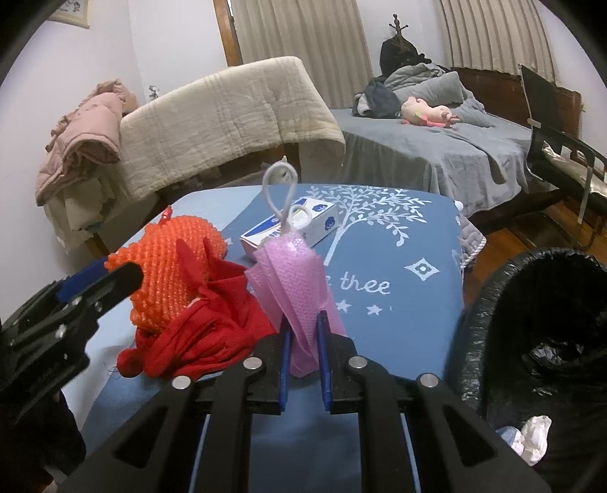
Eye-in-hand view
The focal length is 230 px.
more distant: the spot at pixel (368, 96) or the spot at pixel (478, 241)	the spot at pixel (368, 96)
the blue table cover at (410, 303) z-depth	17.6 cm
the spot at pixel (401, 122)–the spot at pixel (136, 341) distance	132.7 cm
